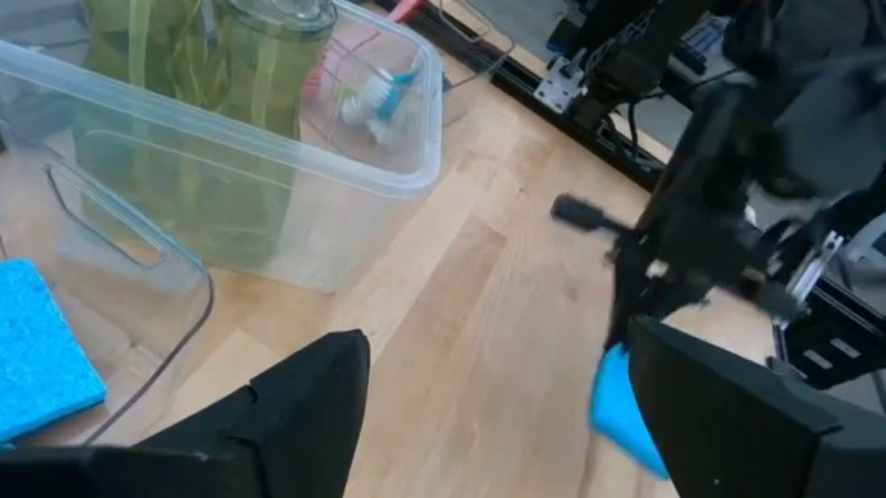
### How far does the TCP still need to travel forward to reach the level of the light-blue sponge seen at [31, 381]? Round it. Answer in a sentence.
Along the tool axis, the light-blue sponge seen at [31, 381] sits beyond the tool tip by 0.11 m.

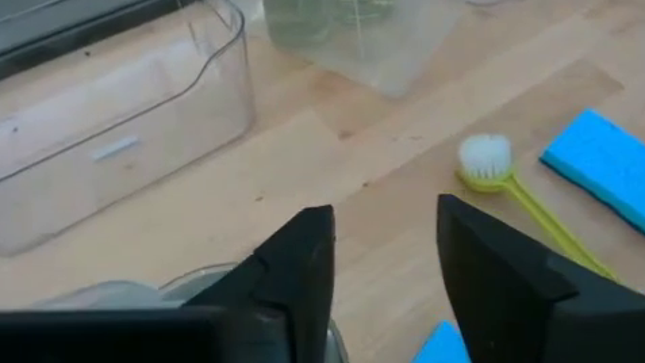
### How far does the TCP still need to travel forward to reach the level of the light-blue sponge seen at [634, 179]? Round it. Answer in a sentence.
Along the tool axis, the light-blue sponge seen at [634, 179] sits beyond the tool tip by 0.20 m.

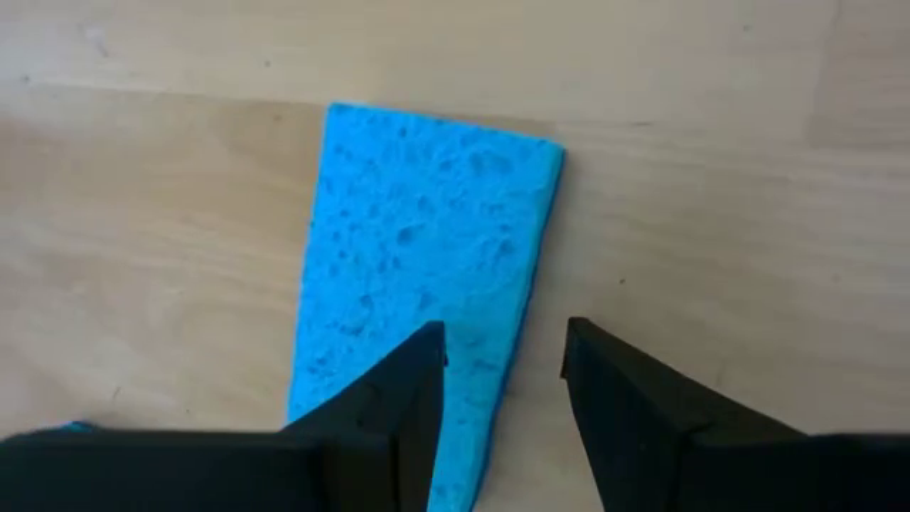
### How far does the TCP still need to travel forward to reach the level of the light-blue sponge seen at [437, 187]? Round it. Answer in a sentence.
Along the tool axis, the light-blue sponge seen at [437, 187] sits beyond the tool tip by 0.02 m.

